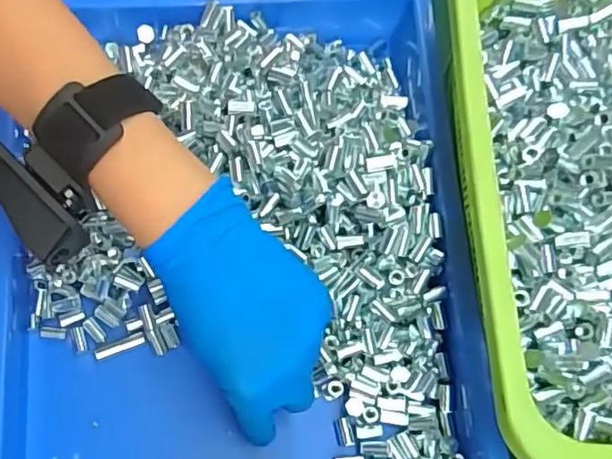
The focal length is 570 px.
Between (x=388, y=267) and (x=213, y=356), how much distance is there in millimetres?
133

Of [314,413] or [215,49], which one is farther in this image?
[215,49]

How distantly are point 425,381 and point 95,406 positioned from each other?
20.4 centimetres

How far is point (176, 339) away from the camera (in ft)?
1.136

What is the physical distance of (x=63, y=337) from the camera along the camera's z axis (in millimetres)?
335

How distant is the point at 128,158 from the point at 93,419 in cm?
17.0

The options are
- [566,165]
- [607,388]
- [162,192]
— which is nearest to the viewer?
[162,192]

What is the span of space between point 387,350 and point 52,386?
21.0 cm

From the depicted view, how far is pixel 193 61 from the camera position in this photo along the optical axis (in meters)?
0.367

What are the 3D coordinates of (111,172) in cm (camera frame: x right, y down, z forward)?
(-9.2, -2.6, 25.9)

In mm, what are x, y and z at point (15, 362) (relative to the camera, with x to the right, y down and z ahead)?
(-182, 83, 323)

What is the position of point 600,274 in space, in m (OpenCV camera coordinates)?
(0.159, 0.029, 0.351)

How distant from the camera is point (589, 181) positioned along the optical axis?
355 millimetres

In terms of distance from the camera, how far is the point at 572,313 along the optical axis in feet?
1.112

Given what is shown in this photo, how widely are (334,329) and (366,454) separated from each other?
0.077m

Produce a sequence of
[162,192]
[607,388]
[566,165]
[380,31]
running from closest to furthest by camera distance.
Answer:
[162,192] < [607,388] < [566,165] < [380,31]

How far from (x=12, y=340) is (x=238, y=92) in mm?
210

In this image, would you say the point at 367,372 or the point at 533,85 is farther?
the point at 533,85

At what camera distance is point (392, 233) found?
0.348m

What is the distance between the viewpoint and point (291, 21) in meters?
0.426

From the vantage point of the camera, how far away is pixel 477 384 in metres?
0.349

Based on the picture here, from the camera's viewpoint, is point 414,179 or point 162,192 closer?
point 162,192

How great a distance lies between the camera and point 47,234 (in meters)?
0.265
